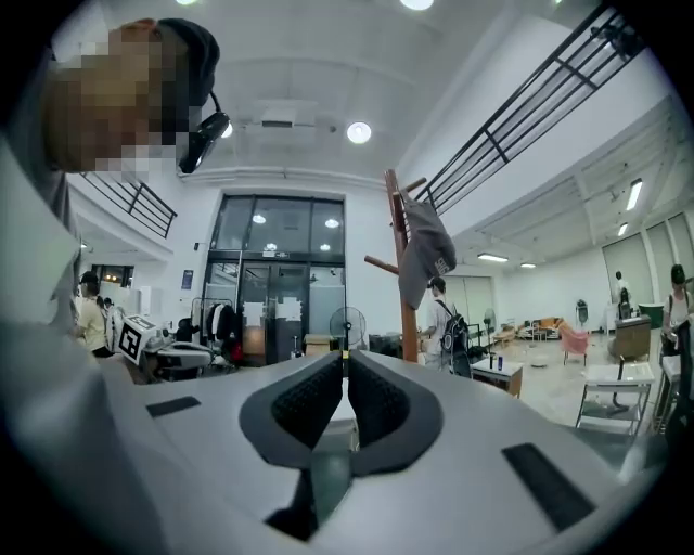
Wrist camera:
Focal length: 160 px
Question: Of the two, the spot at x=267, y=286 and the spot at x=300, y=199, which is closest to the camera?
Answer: the spot at x=267, y=286

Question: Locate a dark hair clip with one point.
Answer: not in view

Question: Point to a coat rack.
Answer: x=409, y=309

